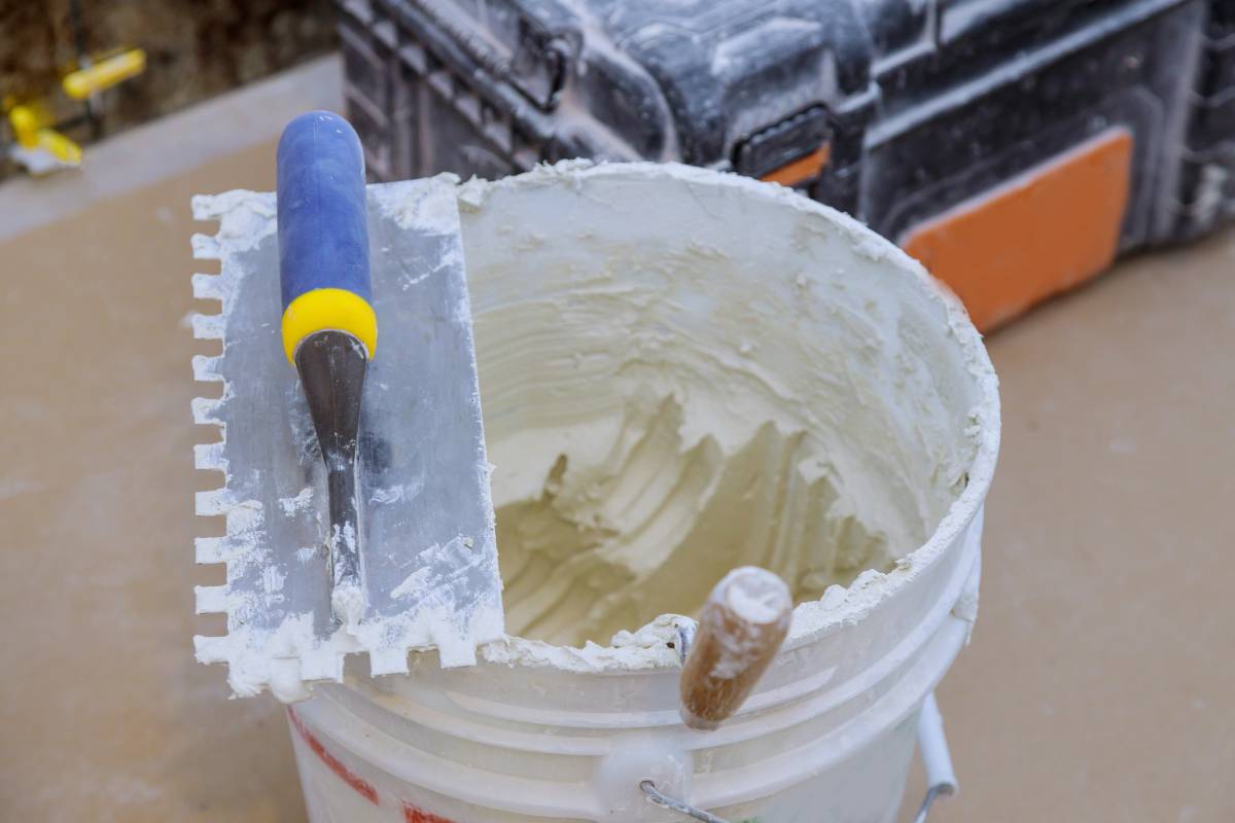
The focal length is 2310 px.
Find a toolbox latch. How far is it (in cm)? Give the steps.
Pixel: (786, 148)
Opposite edges: (735, 171), (827, 131)
Apparent span = sqrt((827 - 735)^2 + (171 - 131)^2) = 100 px
Actual span: about 5.5 cm
Depth = focal length * actual span / apparent span = 2310 * 5.5 / 100 = 127.0 cm
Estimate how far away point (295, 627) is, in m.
0.889
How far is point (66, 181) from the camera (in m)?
1.638
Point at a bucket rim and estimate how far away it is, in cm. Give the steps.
Pixel: (869, 248)
Opposite edges: (680, 165), (869, 613)
Apparent span = sqrt((869 - 680)^2 + (613 - 165)^2) = 486 px
Actual span: about 20.6 cm
Depth = focal length * actual span / apparent span = 2310 * 20.6 / 486 = 97.9 cm
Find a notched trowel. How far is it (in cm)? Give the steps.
Pixel: (341, 423)
Opposite edges: (326, 112), (341, 675)
Apparent span = sqrt((341 - 326)^2 + (675 - 112)^2) = 563 px
Actual span: about 22.7 cm
Depth = focal length * actual span / apparent span = 2310 * 22.7 / 563 = 93.1 cm
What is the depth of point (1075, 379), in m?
1.485
